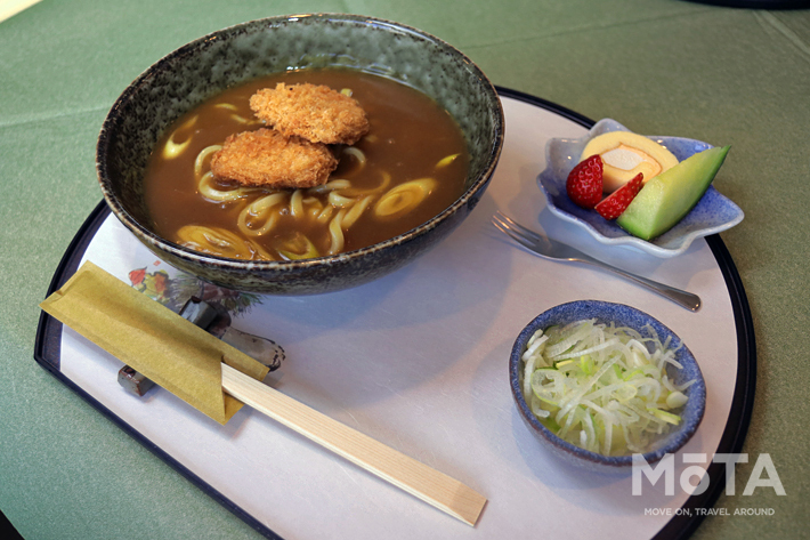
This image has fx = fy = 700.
- How far back from the lens is the silver fork? Use a full sentence.
- In camera coordinates, the silver fork has a depth of 37.5 cm.
- What is the Euclidean distance between the small blue ceramic dish at column 613, row 233 and the silver fork at column 578, row 256? Use a full sentence.
- Taking depth into account, the small blue ceramic dish at column 613, row 233 and the silver fork at column 578, row 256 are 2.7 cm apart.
- Tell me the distance from the viewpoint to the wooden chopstick. Use a full sentence.
- In this image, the depth of the wooden chopstick is roughly 29.9 cm.
- Compute the depth of the small blue ceramic dish at column 613, row 233 in camera coordinates. Use a full sentence.
- In this image, the depth of the small blue ceramic dish at column 613, row 233 is roughly 38.6 cm.
